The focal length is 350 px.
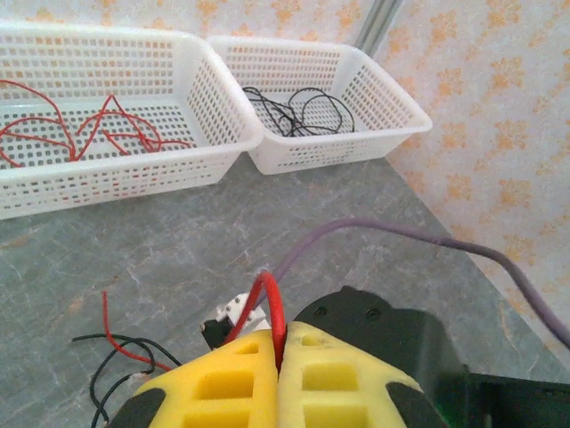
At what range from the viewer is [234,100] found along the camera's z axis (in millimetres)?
471

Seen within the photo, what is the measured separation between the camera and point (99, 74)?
50.9 cm

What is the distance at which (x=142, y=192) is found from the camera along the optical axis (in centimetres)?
43.6

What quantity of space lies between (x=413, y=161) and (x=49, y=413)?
685 millimetres

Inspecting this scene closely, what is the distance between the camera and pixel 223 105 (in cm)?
49.4

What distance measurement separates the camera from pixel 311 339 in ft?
0.272

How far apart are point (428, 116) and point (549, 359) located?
0.416m

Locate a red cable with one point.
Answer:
(274, 299)

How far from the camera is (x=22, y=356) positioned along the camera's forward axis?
1.024ft

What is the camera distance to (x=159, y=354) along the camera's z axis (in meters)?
0.347

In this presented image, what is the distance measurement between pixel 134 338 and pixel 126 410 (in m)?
0.327

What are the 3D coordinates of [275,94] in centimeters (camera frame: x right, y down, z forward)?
(-1.0, -23.7, 69.3)

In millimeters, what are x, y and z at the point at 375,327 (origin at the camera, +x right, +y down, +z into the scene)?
(40, 48, 149)

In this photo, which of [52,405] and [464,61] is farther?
[464,61]

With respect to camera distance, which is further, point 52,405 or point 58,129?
point 58,129

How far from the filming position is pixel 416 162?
70.6 centimetres

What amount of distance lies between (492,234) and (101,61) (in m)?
0.685

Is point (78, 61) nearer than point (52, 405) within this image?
No
